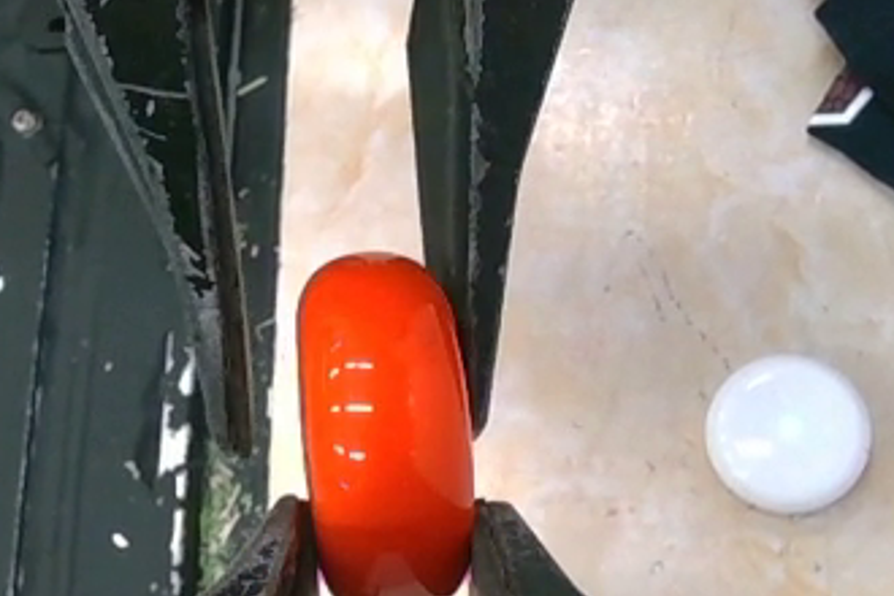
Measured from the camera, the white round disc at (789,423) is 32.2 centimetres away.
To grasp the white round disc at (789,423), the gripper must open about 4.8 centimetres.
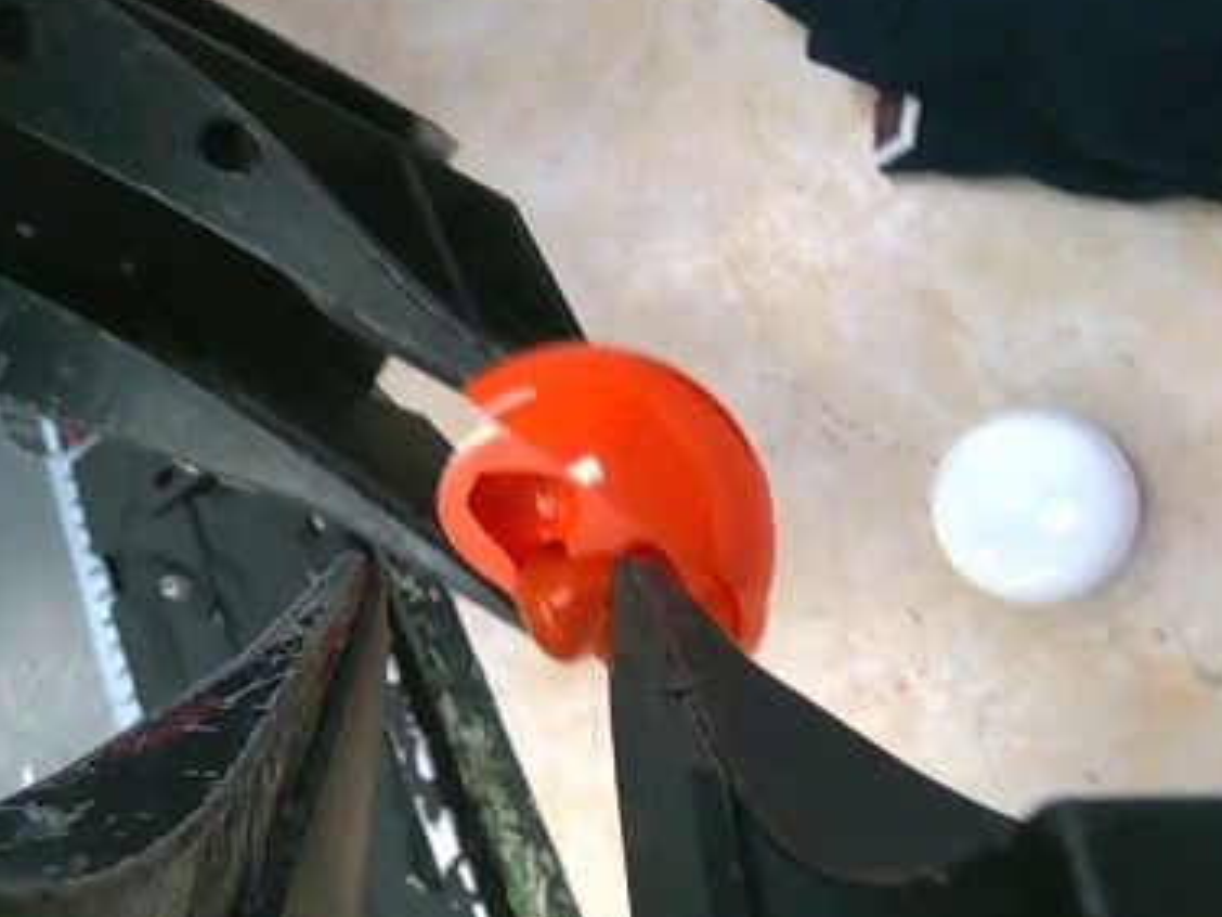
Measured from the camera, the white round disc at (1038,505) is 31.1 centimetres away.
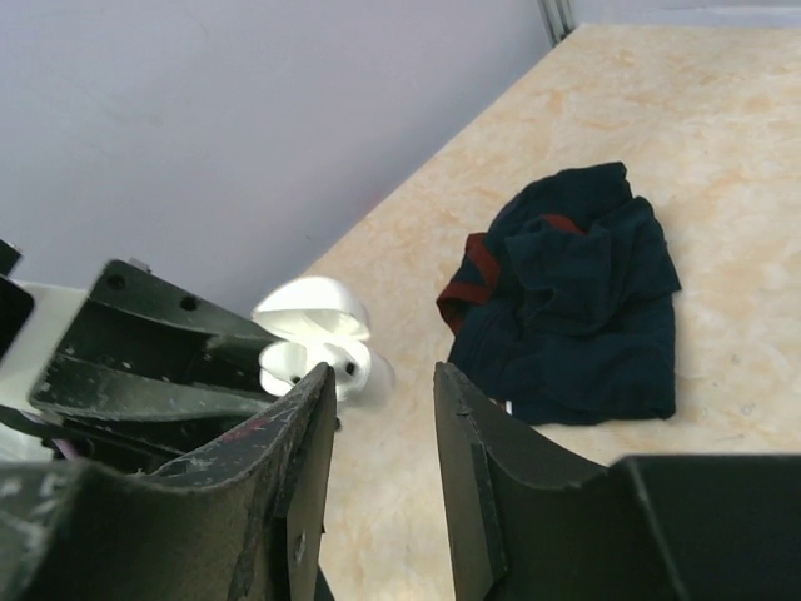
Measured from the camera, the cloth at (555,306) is 36.5 centimetres away.
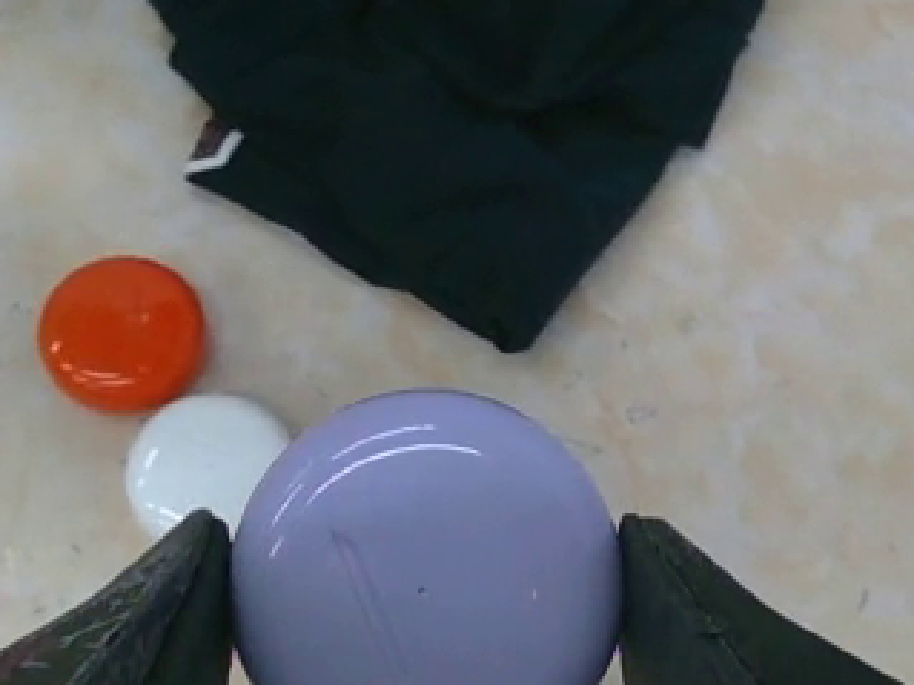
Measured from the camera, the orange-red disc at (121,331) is 32.8 centimetres away.
